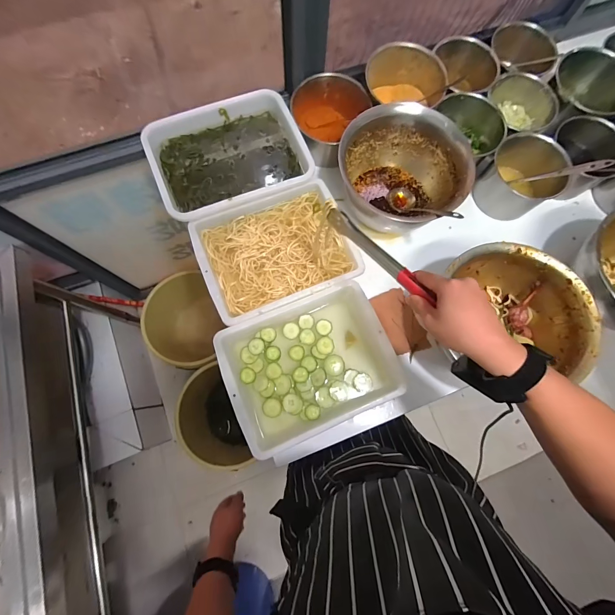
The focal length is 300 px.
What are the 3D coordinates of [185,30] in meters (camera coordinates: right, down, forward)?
(-0.809, -1.845, 2.000)

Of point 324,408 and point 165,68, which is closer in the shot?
point 324,408

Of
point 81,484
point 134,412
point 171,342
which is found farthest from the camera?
point 171,342

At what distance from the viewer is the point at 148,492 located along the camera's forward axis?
4.275 ft

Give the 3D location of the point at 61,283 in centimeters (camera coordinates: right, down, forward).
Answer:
(-86.0, -8.5, 105.2)

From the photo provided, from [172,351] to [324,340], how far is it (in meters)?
0.853

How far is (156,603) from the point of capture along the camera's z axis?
1185 mm

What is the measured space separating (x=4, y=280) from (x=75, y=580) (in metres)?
0.726

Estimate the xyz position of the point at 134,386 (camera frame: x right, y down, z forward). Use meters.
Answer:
(-0.668, 0.303, 1.158)

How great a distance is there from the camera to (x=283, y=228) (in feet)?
2.213

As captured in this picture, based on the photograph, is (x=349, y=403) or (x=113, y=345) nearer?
(x=349, y=403)

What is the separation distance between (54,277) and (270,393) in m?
0.947

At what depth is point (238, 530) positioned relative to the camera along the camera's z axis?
579mm

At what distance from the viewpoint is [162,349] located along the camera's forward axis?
118.7 cm

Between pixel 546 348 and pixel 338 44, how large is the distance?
239.7 cm

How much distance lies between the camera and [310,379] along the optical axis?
61.6 cm

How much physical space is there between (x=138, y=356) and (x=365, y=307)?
3.646ft

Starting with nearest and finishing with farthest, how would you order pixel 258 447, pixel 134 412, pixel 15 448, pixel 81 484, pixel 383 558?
pixel 383 558, pixel 258 447, pixel 15 448, pixel 81 484, pixel 134 412

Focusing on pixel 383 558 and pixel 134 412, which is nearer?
pixel 383 558

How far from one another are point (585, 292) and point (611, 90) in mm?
630

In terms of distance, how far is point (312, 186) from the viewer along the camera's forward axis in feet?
2.205

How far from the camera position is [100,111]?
187.0 cm

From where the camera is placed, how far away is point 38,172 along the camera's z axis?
742mm
